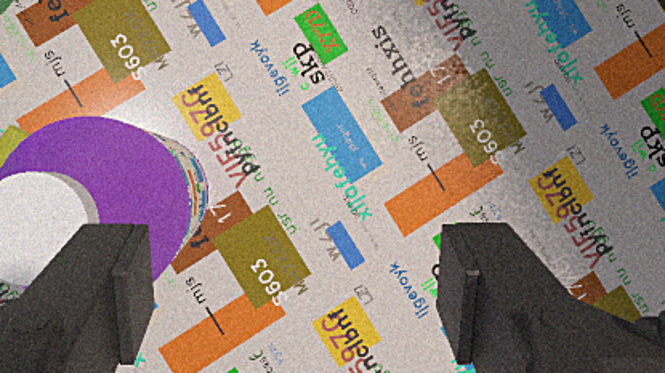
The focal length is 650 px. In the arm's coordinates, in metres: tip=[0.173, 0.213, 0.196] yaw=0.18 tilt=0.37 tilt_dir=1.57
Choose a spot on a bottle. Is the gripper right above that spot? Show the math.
Bottle: at (60, 204)
Spot straight below the gripper: (262, 197)
Offset right in the image ≈ -0.059 m
Offset up in the image ≈ 0.008 m
Image right, in the arm's axes = (cos(yaw), sin(yaw)) = (cos(0.18), sin(0.18)) = (0.984, 0.179)
Image up, in the arm's axes = (-sin(yaw), cos(yaw)) = (-0.179, 0.984)
Move = offset right * image right + offset up * image up = -0.059 * (0.984, 0.179) + 0.008 * (-0.179, 0.984) = (-0.059, -0.003) m
New position = tip + move = (0.173, 0.213) + (-0.059, -0.003) = (0.114, 0.210) m
Distance to move = sqrt((-0.059)^2 + (-0.003)^2) = 0.059 m
Lined up (within 0.02 m)? 0.059 >= 0.02, so no
